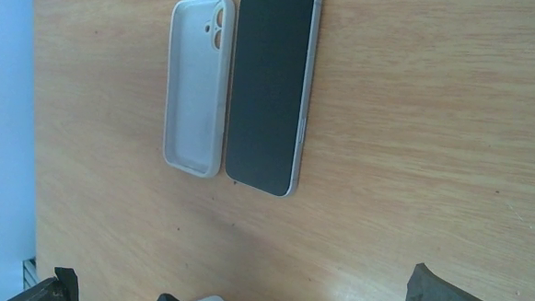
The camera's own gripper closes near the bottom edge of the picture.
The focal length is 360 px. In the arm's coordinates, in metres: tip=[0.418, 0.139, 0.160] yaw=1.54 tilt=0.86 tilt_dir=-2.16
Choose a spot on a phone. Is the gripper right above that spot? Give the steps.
Phone: at (278, 14)
Where the gripper would land: (427, 223)
Offset right in the picture ≈ -0.093 m
Offset up in the picture ≈ 0.134 m
Picture right, in the arm's axes = (cos(yaw), sin(yaw)) = (cos(1.54), sin(1.54)) = (0.031, 1.000)
Picture up, in the arm's axes = (-sin(yaw), cos(yaw)) = (-1.000, 0.031)
Move = offset right · picture right + offset up · picture up = -0.093 · (0.031, 1.000) + 0.134 · (-1.000, 0.031) = (-0.137, -0.089) m
New position = tip + move = (0.418, 0.139) + (-0.137, -0.089) = (0.281, 0.050) m
Distance to move = √((-0.137)² + (-0.089)²) = 0.163 m
Lined up (within 0.02 m)? 0.163 ≥ 0.02, so no
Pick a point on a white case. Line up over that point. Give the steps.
White case: at (198, 65)
Where the gripper would land: (427, 223)
Offset right in the picture ≈ -0.189 m
Offset up in the picture ≈ 0.116 m
Picture right, in the arm's axes = (cos(yaw), sin(yaw)) = (cos(1.54), sin(1.54)) = (0.031, 1.000)
Picture up, in the arm's axes = (-sin(yaw), cos(yaw)) = (-1.000, 0.031)
Move = offset right · picture right + offset up · picture up = -0.189 · (0.031, 1.000) + 0.116 · (-1.000, 0.031) = (-0.122, -0.185) m
New position = tip + move = (0.418, 0.139) + (-0.122, -0.185) = (0.296, -0.046) m
Distance to move = √((-0.122)² + (-0.185)²) = 0.222 m
Already lined up (within 0.02 m)? 0.222 ≥ 0.02, so no
